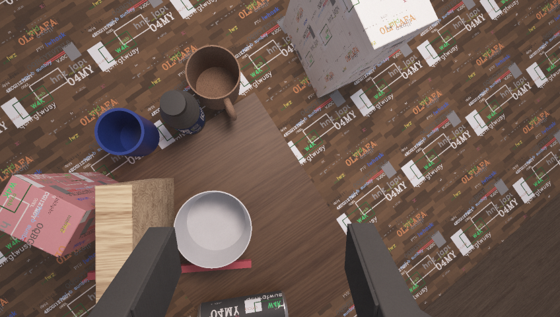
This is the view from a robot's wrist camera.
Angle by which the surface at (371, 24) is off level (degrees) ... 0
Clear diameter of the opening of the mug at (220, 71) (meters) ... 0.071
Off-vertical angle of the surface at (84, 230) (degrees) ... 0
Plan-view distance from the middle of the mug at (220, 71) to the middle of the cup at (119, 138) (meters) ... 0.147
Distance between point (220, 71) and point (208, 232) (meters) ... 0.261
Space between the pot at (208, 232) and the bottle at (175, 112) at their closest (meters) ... 0.091
